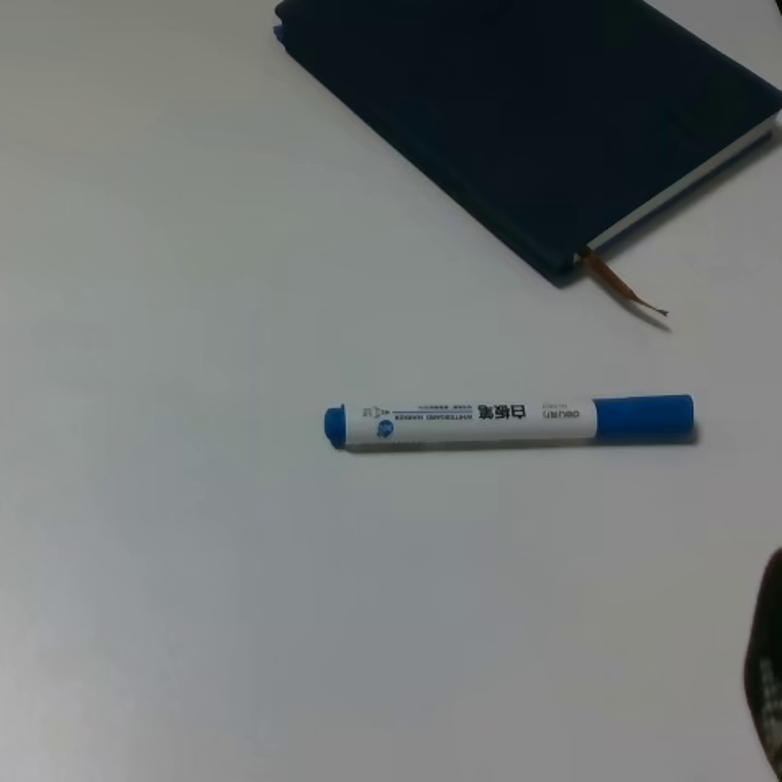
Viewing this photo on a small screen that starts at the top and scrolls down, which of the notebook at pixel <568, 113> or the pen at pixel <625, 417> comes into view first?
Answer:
the notebook
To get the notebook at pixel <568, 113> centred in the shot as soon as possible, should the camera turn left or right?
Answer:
right
